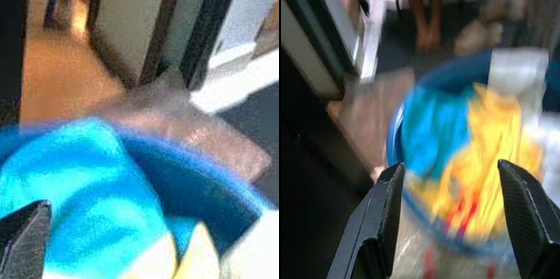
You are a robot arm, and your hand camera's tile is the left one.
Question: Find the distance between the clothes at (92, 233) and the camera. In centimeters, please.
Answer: 39.0 cm.

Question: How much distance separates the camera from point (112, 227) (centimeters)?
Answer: 39.3 cm.

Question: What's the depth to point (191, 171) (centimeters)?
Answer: 39.4 cm.

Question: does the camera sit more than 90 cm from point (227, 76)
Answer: Yep.

